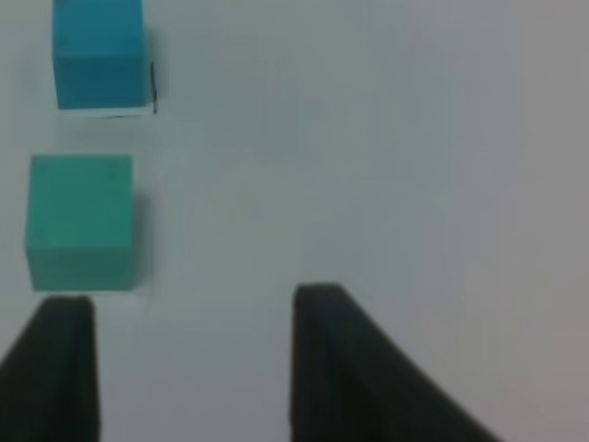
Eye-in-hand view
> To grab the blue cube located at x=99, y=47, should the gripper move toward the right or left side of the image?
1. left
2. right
1
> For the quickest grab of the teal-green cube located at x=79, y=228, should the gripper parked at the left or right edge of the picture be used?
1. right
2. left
2
